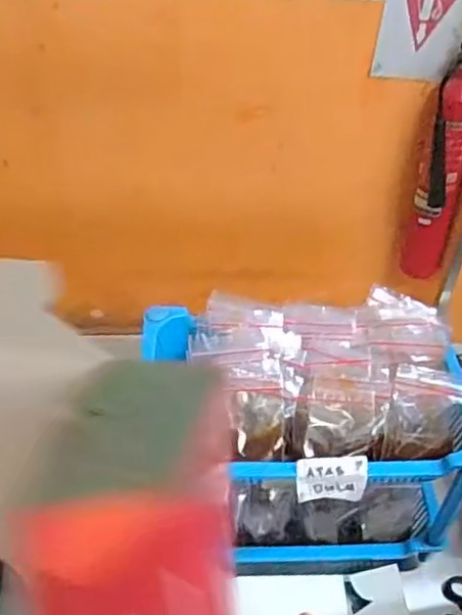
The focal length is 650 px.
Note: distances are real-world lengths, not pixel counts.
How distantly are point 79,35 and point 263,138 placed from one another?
49.0cm

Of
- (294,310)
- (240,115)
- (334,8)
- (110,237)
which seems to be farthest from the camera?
(110,237)

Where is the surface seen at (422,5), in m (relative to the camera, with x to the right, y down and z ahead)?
(0.415, -0.642, 1.458)

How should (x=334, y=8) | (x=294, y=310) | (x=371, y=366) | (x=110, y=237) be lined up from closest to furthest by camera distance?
1. (x=371, y=366)
2. (x=294, y=310)
3. (x=334, y=8)
4. (x=110, y=237)

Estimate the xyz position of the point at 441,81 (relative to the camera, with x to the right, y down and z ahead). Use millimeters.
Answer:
(488, -518, 1545)

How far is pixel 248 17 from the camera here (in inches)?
60.67

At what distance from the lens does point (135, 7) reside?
1530 mm

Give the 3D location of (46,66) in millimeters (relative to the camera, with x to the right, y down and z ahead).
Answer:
(-416, -540, 1584)

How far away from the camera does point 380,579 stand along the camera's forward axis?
602mm

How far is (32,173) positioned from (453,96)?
104.8 cm

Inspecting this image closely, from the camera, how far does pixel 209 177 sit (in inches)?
71.61

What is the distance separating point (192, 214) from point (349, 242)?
0.443 metres

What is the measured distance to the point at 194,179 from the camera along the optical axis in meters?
1.826

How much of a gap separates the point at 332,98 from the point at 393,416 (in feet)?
4.036

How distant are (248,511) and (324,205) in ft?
4.120

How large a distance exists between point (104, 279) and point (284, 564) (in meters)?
1.448

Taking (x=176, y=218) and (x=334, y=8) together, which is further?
(x=176, y=218)

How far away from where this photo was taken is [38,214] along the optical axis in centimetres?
182.3

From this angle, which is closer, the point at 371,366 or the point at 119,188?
the point at 371,366

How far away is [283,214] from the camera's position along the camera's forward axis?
1.824 metres

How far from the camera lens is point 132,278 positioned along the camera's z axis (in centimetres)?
196.3

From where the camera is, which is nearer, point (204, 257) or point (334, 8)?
point (334, 8)

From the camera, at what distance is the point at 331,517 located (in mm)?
645
